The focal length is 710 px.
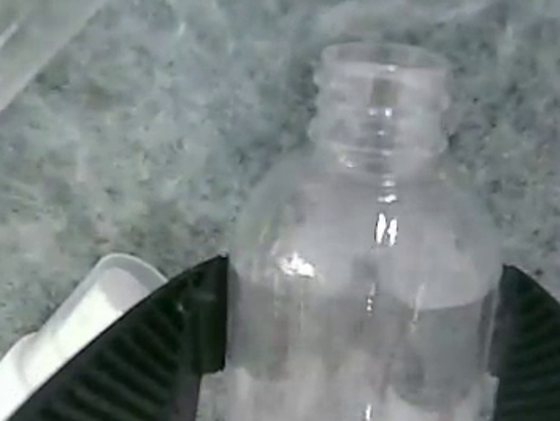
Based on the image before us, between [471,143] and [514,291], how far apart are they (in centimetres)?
2.6

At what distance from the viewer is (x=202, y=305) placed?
117 mm

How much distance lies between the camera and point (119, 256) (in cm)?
13.3

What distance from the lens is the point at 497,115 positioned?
12.0 cm

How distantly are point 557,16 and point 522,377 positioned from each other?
0.185 ft

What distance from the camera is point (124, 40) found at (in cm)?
11.8

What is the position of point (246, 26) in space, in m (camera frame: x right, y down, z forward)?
(-0.005, -0.030, 0.116)

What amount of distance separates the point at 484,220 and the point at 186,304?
54 mm

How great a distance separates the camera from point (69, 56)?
12.0 cm

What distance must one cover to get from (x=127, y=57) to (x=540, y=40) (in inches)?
2.68

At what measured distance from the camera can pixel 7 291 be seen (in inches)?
5.62

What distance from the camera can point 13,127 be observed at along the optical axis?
12.7 centimetres

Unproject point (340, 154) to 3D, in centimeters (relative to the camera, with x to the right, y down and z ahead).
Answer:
(0.9, -0.8, 10.7)

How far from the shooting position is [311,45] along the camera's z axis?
0.12 m
